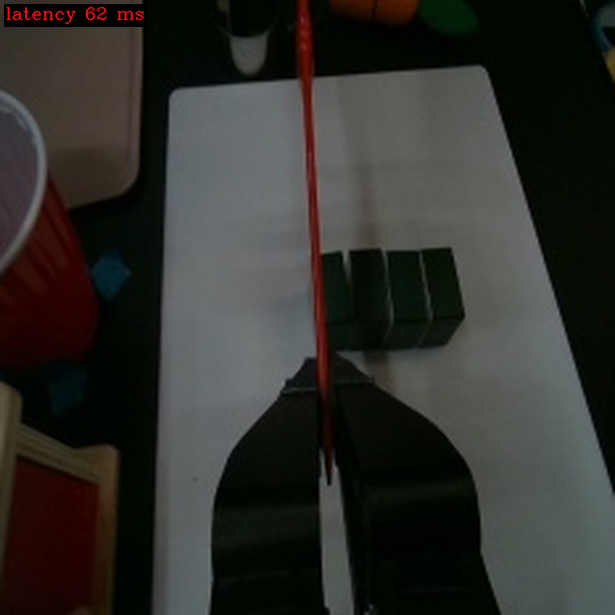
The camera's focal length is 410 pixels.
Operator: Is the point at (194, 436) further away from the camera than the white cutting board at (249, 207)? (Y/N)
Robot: N
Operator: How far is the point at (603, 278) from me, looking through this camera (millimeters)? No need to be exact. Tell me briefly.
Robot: 285 mm or so.
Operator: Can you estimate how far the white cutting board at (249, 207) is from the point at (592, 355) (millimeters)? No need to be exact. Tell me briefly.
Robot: About 254 mm.
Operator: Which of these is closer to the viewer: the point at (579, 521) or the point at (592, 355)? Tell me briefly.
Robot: Should be the point at (579, 521).
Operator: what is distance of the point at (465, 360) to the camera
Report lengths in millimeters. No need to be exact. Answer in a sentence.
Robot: The camera is 268 mm from the point at (465, 360).
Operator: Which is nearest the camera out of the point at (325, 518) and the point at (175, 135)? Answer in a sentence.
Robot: It's the point at (325, 518).
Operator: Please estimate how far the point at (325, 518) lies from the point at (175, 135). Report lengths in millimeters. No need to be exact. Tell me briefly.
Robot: Best guess: 258 mm.
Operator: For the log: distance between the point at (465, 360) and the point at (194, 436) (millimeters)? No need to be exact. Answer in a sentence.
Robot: They're about 180 mm apart.
